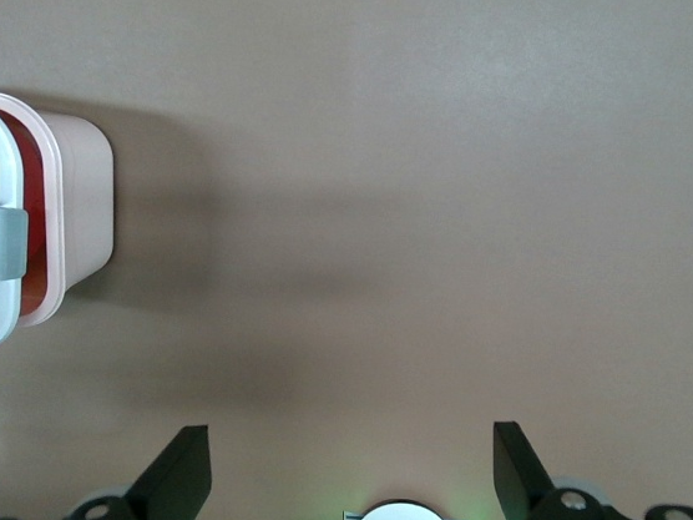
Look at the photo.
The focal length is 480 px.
Q1. Is the narrow red strip located at column 33, row 222 sitting left or right of the fingertips?
A1. Left

Q2. I'm the arm. In my wrist camera, how far is the narrow red strip located at column 33, row 222 above or below where I'm pointing in cm?
A2. 5.8 cm up

Q3. How far does the hand need to go straight ahead to be even with the narrow red strip located at column 33, row 222 in cm?
A3. 30.3 cm

